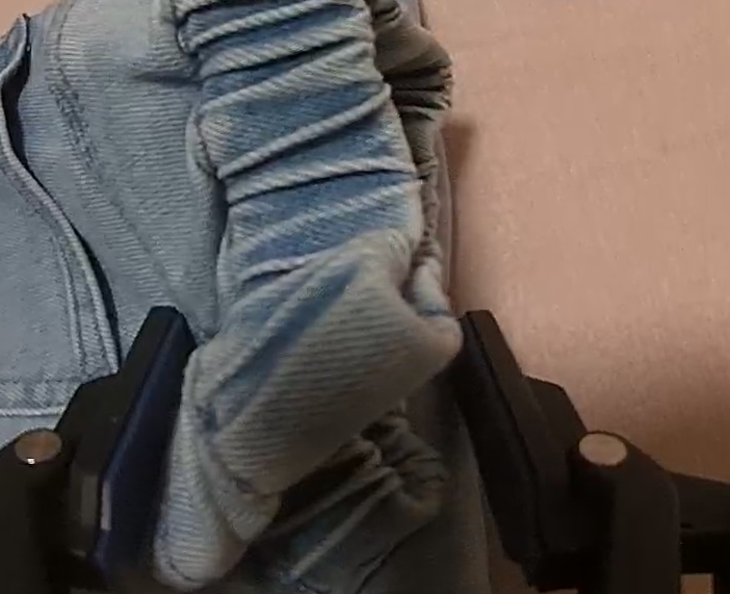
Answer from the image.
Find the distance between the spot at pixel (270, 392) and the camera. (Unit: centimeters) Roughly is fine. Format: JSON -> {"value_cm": 8}
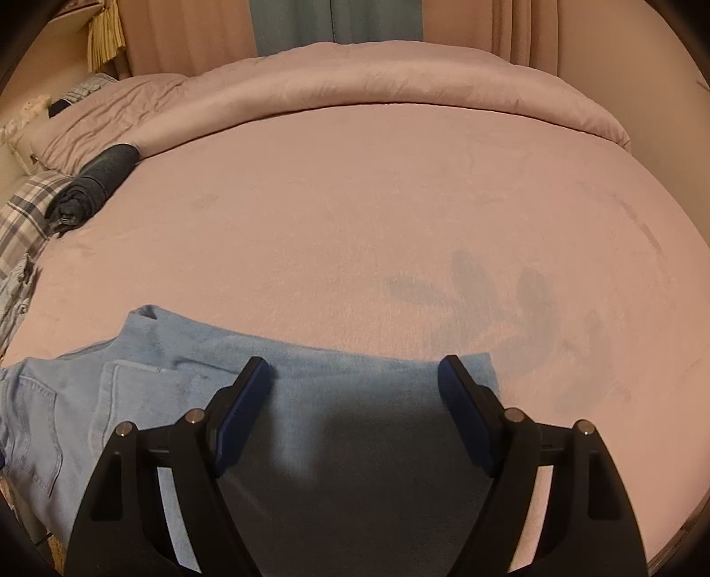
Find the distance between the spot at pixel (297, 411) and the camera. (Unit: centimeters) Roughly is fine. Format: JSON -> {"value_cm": 12}
